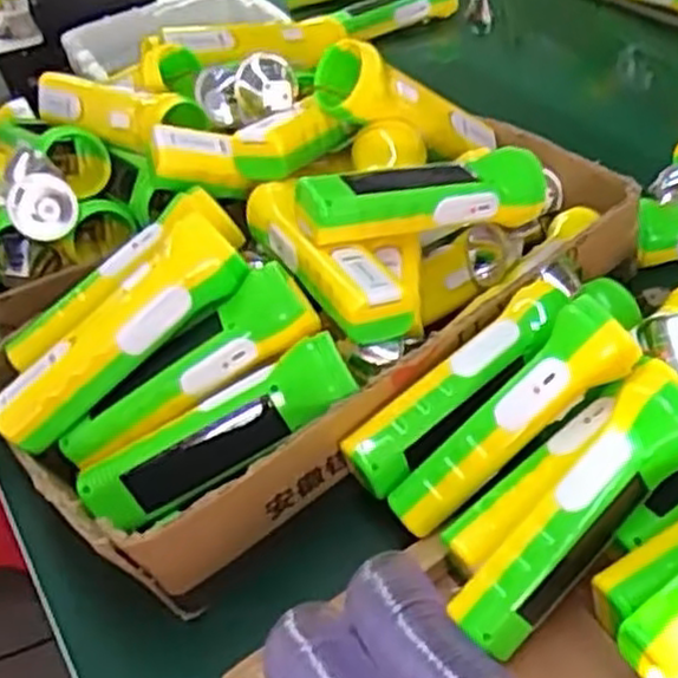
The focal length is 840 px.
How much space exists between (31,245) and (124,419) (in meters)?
0.19

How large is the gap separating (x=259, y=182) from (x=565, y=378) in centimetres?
25.9

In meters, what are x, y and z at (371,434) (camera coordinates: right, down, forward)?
(0.020, 0.055, 0.485)

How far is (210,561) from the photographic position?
1.533 ft

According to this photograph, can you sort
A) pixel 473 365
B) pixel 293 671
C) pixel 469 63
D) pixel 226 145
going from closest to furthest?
pixel 293 671 → pixel 473 365 → pixel 226 145 → pixel 469 63

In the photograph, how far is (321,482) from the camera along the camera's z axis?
1.616 feet

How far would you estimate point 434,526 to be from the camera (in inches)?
18.41

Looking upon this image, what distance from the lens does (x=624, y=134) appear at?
1072mm

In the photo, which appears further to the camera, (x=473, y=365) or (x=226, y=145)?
(x=226, y=145)

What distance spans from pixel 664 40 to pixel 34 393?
88.9 centimetres

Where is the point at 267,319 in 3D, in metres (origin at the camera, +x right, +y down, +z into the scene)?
(-0.040, -0.010, 0.516)

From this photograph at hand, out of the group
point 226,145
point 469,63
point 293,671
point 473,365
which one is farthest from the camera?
point 469,63

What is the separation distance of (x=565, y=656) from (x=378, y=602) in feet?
0.33

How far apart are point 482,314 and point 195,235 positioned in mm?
173

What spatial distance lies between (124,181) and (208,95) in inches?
3.62

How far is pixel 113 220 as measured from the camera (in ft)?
2.22

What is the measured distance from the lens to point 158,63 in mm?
687

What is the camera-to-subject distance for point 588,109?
110.2 cm

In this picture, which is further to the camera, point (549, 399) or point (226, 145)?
point (226, 145)

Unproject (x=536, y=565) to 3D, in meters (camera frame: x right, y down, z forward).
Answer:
(0.098, 0.111, 0.400)

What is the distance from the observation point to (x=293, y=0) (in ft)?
3.82

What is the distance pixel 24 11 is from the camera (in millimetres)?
965

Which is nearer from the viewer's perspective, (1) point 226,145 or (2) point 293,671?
(2) point 293,671
